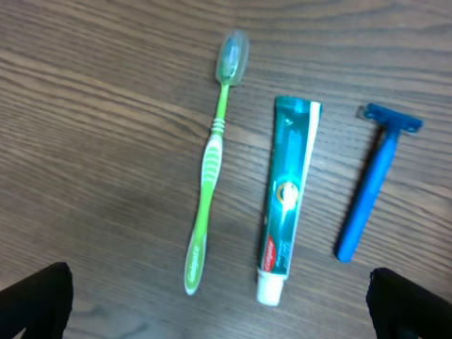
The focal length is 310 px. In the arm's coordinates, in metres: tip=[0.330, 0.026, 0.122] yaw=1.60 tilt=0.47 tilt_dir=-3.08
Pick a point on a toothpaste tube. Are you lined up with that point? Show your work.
Toothpaste tube: at (298, 111)
Where the gripper would land: (224, 219)
Gap right in the image ≈ 0.052 m
Gap up in the image ≈ 0.079 m
Image right, in the arm's axes = (cos(yaw), sin(yaw)) = (cos(1.60), sin(1.60)) = (-0.029, 1.000)
Image up, in the arm's axes = (-sin(yaw), cos(yaw)) = (-1.000, -0.029)
Move = gap right × image right + gap up × image up = 0.052 × (-0.029, 1.000) + 0.079 × (-1.000, -0.029) = (-0.081, 0.050) m
Target = tip + move = (0.330, 0.026) + (-0.081, 0.050) = (0.249, 0.076) m
Length of the move = √((-0.081)² + 0.050²) = 0.095 m
Lined up (within 0.02 m)? 0.095 ≥ 0.02, so no
